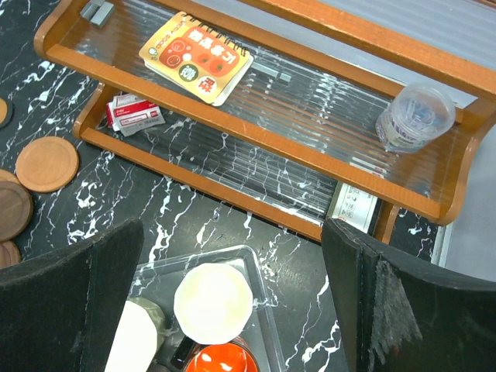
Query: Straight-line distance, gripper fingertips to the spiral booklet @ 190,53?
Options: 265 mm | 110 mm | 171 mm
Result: 265 mm
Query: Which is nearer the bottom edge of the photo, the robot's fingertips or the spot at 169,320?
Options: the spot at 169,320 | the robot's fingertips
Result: the spot at 169,320
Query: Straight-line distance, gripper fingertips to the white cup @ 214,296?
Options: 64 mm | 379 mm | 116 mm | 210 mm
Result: 210 mm
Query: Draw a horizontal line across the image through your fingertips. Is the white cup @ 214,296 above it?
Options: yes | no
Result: no
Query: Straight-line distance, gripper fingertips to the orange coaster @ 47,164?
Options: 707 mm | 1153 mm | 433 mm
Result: 433 mm
